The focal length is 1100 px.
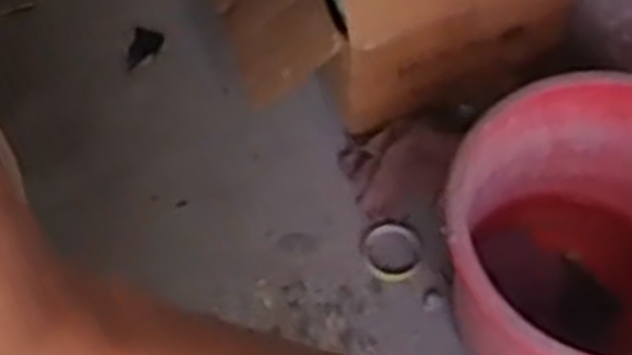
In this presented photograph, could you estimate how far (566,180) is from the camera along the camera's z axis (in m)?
1.56

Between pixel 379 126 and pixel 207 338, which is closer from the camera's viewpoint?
pixel 207 338

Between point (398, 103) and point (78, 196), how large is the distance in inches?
18.74

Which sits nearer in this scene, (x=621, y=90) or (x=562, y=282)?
(x=621, y=90)

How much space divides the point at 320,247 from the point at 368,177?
12.2 centimetres

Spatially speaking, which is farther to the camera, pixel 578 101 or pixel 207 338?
pixel 578 101

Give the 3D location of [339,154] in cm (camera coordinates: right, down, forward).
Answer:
(3.3, -3.4, 163.2)

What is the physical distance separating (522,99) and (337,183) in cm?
33.5

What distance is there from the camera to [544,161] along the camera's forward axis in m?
1.53

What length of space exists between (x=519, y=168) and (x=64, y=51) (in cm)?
71.8

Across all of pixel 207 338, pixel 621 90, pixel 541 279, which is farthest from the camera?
pixel 541 279

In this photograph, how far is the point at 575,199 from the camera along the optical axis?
157.3 centimetres

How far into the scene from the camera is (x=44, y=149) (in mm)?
1598

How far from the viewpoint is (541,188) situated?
1.57 meters

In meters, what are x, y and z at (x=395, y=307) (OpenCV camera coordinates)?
(0.108, 0.181, 1.585)

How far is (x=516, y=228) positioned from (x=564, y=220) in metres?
0.07

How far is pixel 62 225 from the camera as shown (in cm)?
153.3

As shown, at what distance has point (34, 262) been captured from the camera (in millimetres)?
349

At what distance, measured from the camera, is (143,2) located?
1.77 m

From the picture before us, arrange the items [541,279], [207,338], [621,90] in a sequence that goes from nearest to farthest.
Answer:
[207,338] → [621,90] → [541,279]

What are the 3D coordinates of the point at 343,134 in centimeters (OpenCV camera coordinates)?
(4.0, -6.4, 164.5)

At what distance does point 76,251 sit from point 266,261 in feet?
0.89

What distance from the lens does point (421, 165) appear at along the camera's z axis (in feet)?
5.32
